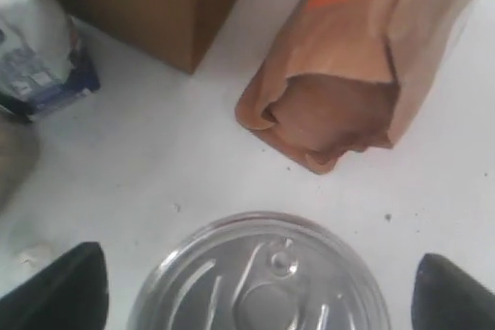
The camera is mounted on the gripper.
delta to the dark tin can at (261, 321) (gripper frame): Left 0.1 cm; down 1.5 cm; forward 1.2 cm
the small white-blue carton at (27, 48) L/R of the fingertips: Left
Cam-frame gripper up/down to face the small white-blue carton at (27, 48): Up
